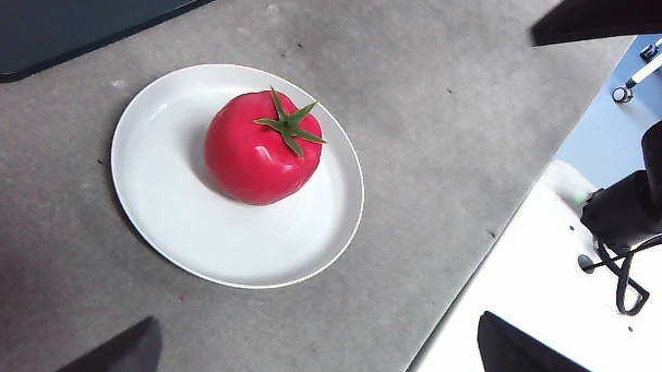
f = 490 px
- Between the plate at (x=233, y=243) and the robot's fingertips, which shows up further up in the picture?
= the plate at (x=233, y=243)
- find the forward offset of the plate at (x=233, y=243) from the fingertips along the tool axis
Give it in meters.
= 0.215
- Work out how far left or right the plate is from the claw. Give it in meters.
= left by 0.063
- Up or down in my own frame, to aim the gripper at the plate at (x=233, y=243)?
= down
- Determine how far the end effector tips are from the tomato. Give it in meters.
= 0.216
